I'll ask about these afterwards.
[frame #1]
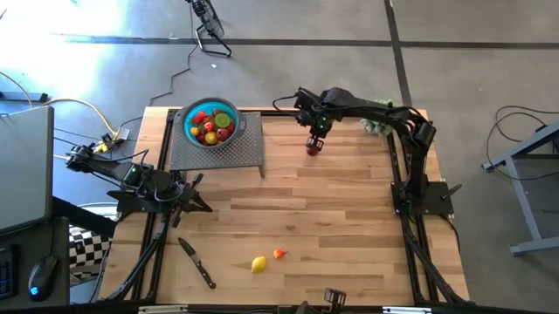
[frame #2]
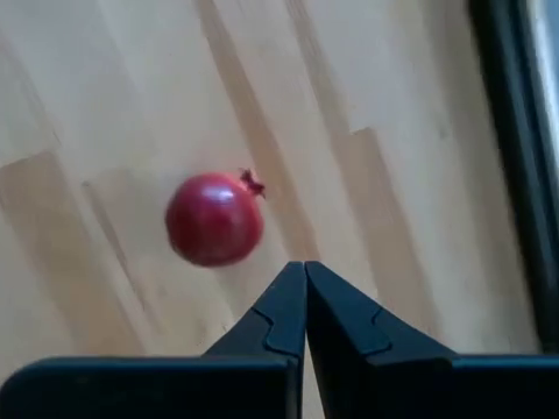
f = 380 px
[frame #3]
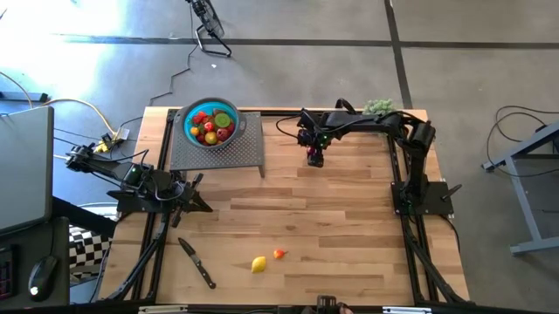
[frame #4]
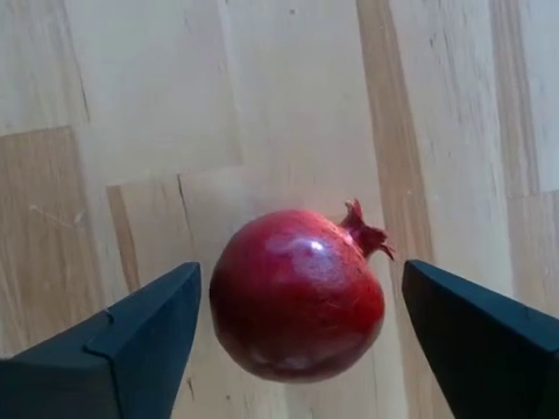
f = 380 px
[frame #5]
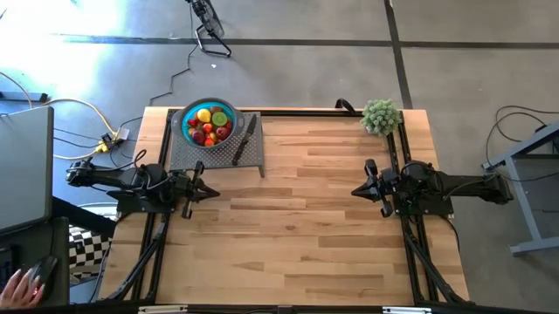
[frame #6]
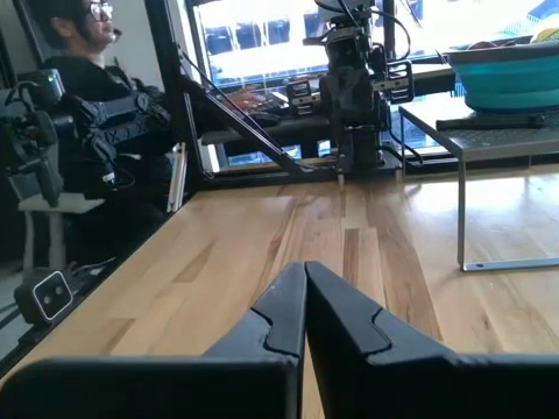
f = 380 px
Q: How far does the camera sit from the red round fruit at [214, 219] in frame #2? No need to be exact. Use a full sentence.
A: As far as I can tell, the red round fruit at [214, 219] in frame #2 is 19 centimetres from the camera.
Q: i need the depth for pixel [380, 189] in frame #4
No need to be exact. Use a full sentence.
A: Seen from the camera, pixel [380, 189] in frame #4 lies at a depth of 13 centimetres.
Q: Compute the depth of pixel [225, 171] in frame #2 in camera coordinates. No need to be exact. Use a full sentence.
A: From where the picture was taken, pixel [225, 171] in frame #2 is about 21 centimetres away.
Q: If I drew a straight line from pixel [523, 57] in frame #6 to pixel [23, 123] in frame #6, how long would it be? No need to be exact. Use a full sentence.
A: The distance from pixel [523, 57] in frame #6 to pixel [23, 123] in frame #6 is 79 centimetres.
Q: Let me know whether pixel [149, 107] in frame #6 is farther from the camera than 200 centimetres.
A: No.
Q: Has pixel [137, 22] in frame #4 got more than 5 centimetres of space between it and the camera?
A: Yes.
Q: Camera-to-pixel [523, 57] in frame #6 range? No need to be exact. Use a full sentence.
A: Pixel [523, 57] in frame #6 is at a depth of 40 centimetres.
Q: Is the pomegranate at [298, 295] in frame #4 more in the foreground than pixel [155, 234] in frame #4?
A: Yes.
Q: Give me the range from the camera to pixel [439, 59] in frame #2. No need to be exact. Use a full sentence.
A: Pixel [439, 59] in frame #2 is at a depth of 21 centimetres.
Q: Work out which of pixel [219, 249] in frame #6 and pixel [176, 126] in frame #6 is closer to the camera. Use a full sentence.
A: In the depth comparison of pixel [219, 249] in frame #6 and pixel [176, 126] in frame #6, the closer one is pixel [219, 249] in frame #6.
